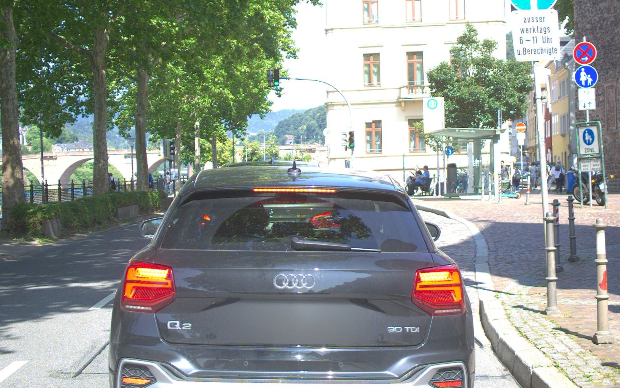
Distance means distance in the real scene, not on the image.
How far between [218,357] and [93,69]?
3756 cm

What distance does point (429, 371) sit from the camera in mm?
4942

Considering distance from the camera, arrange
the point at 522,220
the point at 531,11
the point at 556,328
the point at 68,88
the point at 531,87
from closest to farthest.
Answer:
the point at 556,328 → the point at 531,11 → the point at 522,220 → the point at 531,87 → the point at 68,88

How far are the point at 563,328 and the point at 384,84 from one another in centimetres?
6065

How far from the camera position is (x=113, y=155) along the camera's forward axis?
39391 millimetres

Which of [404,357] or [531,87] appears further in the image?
[531,87]

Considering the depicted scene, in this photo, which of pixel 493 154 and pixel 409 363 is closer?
pixel 409 363

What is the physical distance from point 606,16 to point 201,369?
5056 centimetres

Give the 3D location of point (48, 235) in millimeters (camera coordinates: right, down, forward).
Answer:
(-6216, 1079, 26519)

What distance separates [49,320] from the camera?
1117 cm

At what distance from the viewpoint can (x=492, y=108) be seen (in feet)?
142

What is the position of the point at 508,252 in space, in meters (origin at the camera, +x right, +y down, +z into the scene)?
(3.12, 0.97, 17.25)

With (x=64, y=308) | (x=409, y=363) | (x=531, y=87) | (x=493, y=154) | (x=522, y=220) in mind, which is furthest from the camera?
(x=531, y=87)

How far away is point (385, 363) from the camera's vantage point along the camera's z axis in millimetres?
4853

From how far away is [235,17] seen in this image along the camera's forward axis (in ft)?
138

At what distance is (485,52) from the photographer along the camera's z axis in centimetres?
4394

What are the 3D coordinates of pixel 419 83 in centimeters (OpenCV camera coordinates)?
(697, -657, 6880)

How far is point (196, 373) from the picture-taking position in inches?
195

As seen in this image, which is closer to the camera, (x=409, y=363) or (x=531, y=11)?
(x=409, y=363)

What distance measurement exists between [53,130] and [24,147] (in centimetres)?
2166

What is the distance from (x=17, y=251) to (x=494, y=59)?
2476cm

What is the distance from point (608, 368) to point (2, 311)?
7285mm

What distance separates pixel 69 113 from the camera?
4935 centimetres
